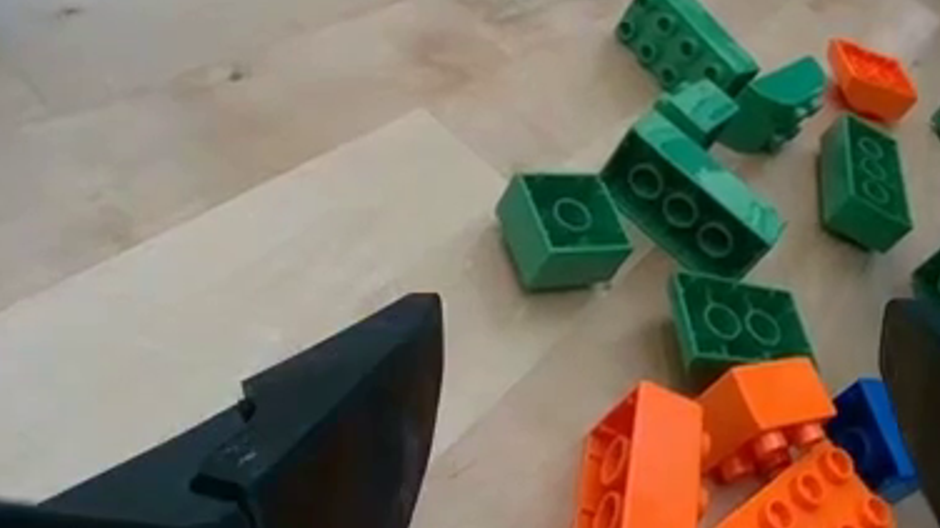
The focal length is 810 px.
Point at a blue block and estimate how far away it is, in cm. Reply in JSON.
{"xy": [863, 429], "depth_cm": 24.8}
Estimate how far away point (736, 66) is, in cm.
34.9
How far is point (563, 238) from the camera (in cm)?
25.7
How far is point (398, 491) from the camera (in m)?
0.089
